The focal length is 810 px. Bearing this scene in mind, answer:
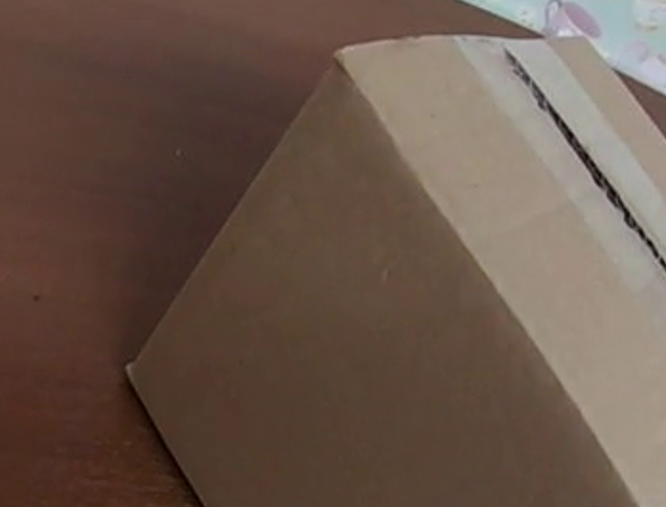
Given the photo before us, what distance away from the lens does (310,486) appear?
0.230m

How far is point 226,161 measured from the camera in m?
0.380

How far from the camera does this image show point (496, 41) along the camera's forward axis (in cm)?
22.5

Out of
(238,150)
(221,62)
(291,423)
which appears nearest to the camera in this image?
(291,423)

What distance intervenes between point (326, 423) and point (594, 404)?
0.265 feet

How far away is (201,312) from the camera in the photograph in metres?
0.246

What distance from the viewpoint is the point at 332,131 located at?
188 millimetres

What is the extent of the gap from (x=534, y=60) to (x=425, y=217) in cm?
8.6

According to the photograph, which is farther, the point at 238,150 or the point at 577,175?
the point at 238,150

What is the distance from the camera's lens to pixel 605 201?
209mm

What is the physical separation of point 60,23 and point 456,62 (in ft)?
0.831

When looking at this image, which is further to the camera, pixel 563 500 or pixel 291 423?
pixel 291 423

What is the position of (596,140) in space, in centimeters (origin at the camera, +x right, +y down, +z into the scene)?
(7.7, -3.3, 22.4)

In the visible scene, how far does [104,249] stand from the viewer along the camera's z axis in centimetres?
32.3

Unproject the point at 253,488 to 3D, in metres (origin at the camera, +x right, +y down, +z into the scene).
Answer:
(-0.025, 0.075, 0.252)

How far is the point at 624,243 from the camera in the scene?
20.2 cm

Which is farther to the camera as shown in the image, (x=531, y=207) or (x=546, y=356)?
(x=531, y=207)

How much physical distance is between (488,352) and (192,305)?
0.108 meters

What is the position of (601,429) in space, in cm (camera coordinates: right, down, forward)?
(5.8, 3.6, 16.1)

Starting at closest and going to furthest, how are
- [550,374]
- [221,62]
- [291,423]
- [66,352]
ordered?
[550,374] → [291,423] → [66,352] → [221,62]

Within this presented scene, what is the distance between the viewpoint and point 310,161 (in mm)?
195

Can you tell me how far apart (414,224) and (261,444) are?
0.325 ft

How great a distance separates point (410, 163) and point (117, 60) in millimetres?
256
